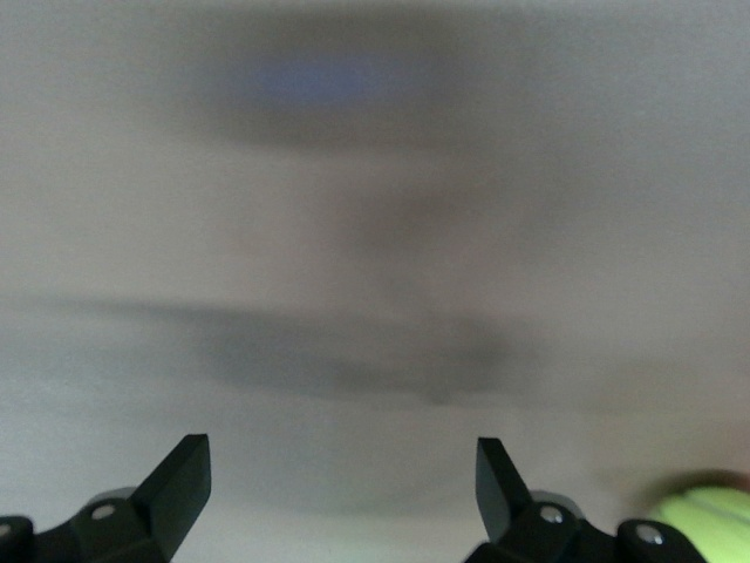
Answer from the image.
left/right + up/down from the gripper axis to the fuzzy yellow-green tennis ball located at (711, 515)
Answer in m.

right by 0.16 m / down by 0.05 m

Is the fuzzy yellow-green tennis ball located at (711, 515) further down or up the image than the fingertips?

down

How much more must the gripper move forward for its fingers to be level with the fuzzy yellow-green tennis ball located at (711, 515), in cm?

3 cm

